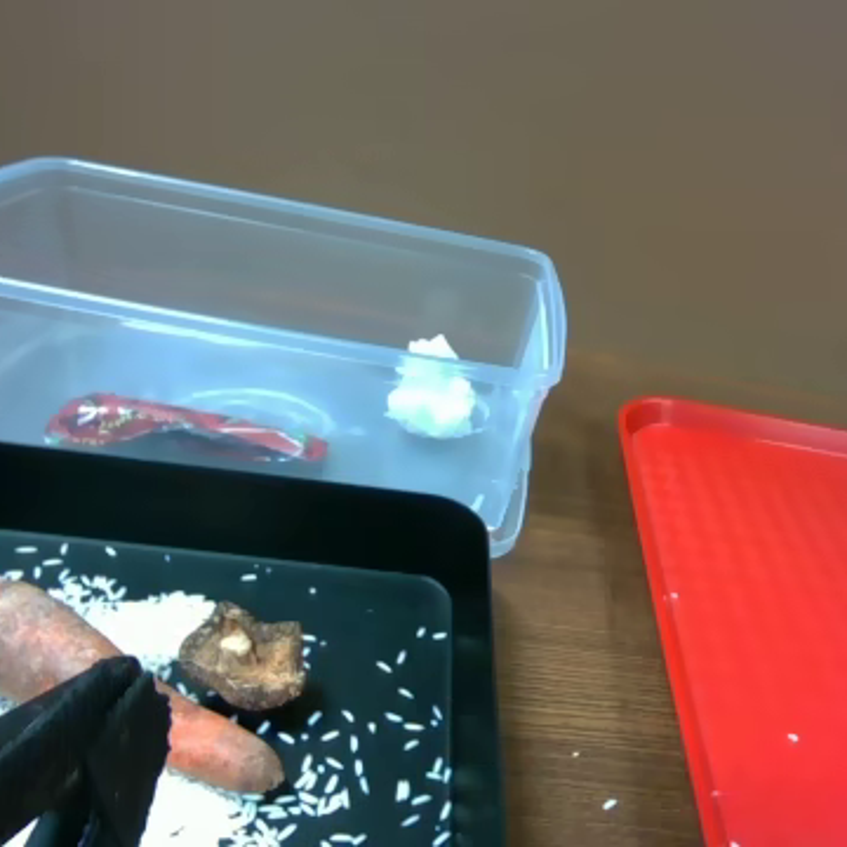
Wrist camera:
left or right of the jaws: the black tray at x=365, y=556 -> Left
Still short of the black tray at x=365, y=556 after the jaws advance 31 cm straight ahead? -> No
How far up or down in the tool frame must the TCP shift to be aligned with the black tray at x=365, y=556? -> Down: 13.5 cm
